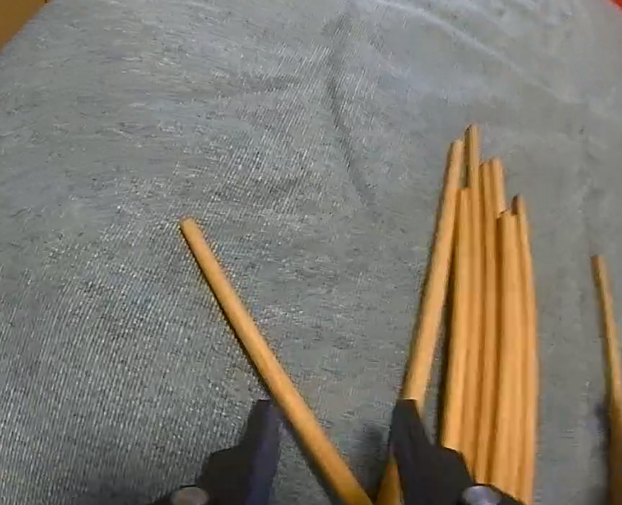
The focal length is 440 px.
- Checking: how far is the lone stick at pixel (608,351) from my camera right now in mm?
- Roughly 181 millimeters
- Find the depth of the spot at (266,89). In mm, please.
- Roughly 178 millimeters
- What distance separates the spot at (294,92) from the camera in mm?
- Roughly 181 millimeters
